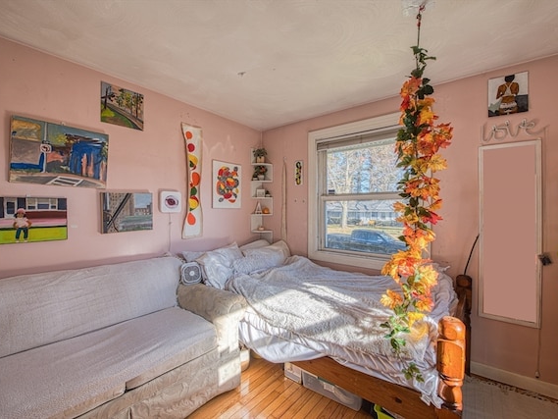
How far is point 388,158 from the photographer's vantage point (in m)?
2.57

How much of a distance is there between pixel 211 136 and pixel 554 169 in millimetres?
3196

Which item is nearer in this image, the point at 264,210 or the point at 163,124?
the point at 163,124

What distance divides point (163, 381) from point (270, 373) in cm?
94

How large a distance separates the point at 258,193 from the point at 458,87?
8.23 feet

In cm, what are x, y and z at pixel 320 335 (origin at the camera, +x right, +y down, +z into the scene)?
(28, 86, 160)

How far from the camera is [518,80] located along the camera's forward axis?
1861 millimetres

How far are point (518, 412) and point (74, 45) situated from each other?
13.4 ft

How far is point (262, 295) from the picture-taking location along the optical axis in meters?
2.03

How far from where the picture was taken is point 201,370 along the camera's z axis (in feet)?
5.52

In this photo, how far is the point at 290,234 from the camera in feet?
10.7

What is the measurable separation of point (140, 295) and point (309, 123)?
2.64 m

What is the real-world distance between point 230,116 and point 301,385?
2951 millimetres

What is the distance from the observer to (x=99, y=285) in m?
1.86

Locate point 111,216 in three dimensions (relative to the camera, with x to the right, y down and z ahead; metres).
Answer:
(-1.48, 0.06, 2.12)

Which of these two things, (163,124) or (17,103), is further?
(163,124)

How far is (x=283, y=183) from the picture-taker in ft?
10.8

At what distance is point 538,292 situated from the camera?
1798 millimetres

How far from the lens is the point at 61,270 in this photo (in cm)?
189

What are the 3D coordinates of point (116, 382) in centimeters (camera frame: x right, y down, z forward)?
(-90, 96, 132)

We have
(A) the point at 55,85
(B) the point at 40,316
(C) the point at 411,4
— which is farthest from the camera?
(A) the point at 55,85

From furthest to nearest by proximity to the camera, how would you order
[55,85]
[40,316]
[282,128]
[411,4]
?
[282,128]
[55,85]
[40,316]
[411,4]

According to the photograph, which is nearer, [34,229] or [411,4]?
[411,4]
